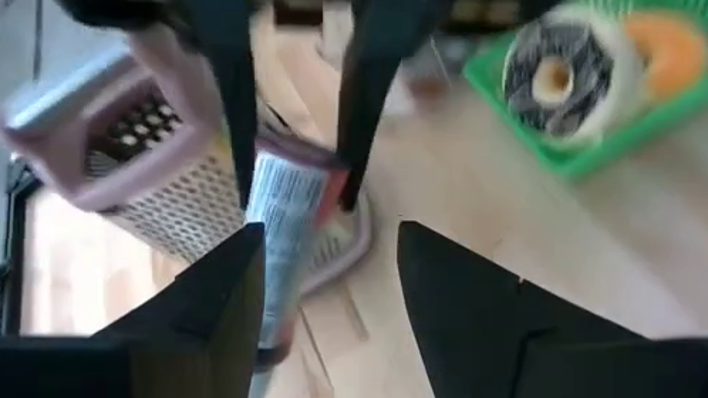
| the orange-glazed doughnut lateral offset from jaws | Right by 10 inches |
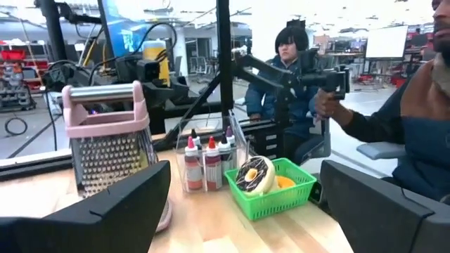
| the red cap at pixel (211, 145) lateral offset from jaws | Left by 2 inches |
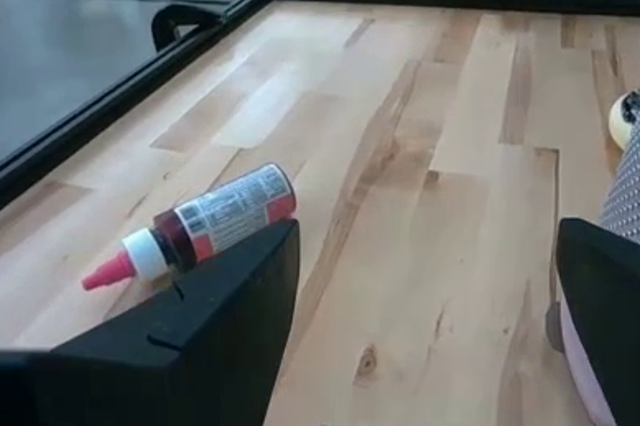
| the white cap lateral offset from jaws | Left by 6 inches |
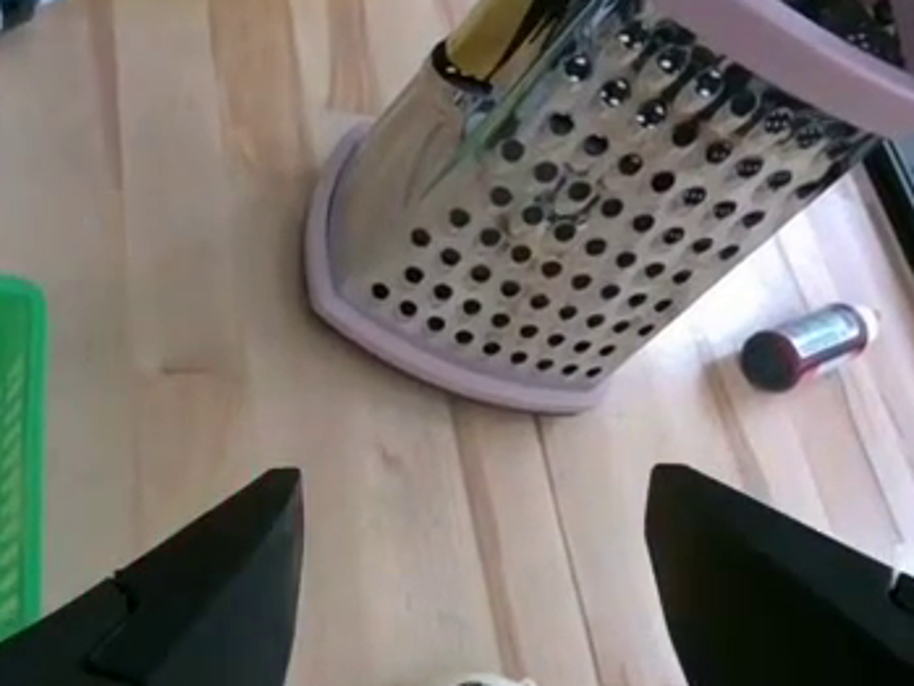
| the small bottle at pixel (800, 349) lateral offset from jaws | Right by 7 inches |
